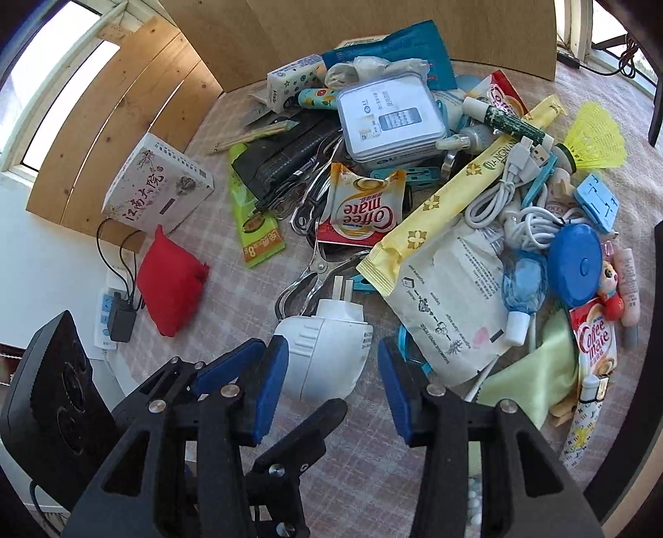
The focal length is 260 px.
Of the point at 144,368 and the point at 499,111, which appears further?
the point at 144,368

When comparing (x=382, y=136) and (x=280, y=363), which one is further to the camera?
(x=382, y=136)

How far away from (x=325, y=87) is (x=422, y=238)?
21.2cm

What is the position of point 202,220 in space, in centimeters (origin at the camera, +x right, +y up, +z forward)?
(-16.5, 7.1, 29.0)

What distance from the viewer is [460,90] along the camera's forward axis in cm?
15.0

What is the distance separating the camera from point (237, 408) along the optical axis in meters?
0.071

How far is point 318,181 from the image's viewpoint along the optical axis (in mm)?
187

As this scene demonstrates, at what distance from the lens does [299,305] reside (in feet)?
0.648

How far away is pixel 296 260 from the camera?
214mm

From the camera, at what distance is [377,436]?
15.4 cm

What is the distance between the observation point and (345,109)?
0.158m

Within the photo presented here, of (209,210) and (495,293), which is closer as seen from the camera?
(495,293)

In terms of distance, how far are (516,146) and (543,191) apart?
0.039m

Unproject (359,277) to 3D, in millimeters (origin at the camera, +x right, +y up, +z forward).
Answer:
(18, -1, 174)

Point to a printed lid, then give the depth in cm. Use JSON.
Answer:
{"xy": [392, 120], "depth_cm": 14.3}

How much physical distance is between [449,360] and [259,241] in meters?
0.188

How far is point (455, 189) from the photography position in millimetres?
133

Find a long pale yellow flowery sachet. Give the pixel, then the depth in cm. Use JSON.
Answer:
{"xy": [448, 199], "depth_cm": 13.2}

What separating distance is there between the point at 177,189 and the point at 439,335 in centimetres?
31.9
